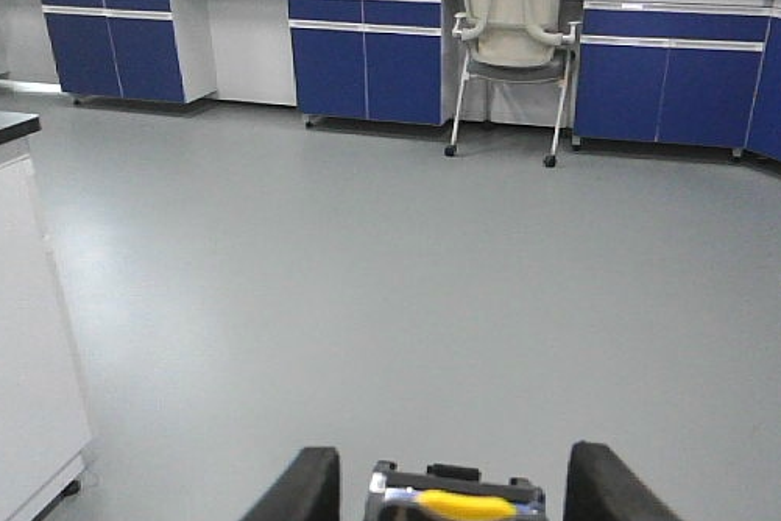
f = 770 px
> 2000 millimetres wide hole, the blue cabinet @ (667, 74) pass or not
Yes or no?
yes
